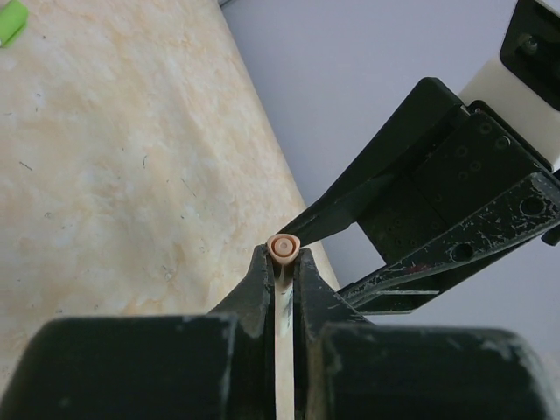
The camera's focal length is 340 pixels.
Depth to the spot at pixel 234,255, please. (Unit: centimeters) 36.9
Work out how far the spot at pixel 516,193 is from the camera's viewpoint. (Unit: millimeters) 140
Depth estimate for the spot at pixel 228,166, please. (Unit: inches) 17.2
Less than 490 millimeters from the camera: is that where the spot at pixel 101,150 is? yep
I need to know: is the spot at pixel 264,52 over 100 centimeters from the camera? nope
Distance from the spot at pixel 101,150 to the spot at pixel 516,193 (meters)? 0.260
